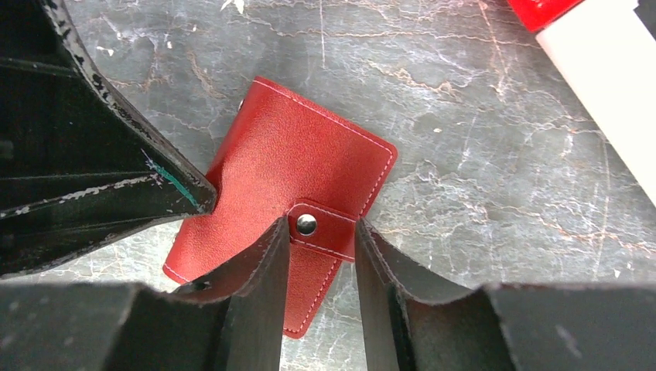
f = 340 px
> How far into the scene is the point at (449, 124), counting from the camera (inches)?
Roughly 6.8 inches from the viewpoint.
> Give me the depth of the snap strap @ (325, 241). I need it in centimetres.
Somewhere near 15.5 centimetres.
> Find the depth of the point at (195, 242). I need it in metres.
0.160 metres.
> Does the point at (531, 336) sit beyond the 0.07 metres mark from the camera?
no
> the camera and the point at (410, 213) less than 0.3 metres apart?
yes
